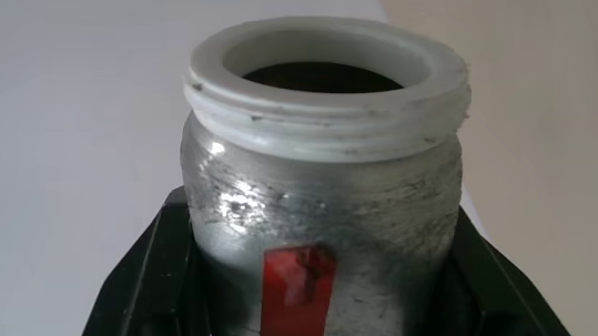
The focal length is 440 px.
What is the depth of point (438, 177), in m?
0.06
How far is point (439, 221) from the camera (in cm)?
6.3
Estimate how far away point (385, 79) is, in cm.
7.0
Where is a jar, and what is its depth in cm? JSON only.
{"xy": [318, 209], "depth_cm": 5.7}
